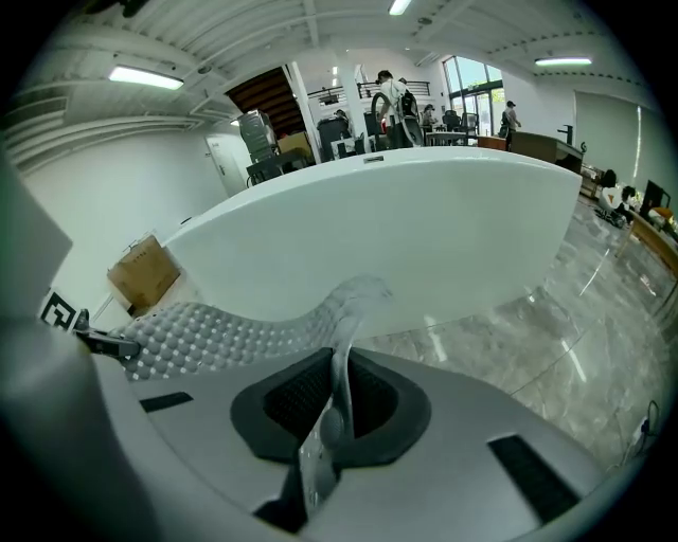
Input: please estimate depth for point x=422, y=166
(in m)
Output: The depth is 0.228 meters.
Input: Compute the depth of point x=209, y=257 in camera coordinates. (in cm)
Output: Its depth is about 33.8 centimeters.
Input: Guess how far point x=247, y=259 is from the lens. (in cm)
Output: Roughly 34.3 centimeters from the viewpoint.
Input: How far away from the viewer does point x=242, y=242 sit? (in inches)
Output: Estimated at 12.4 inches.
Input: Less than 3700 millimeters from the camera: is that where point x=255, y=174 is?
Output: yes
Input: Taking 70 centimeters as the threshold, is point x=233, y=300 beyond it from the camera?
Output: no
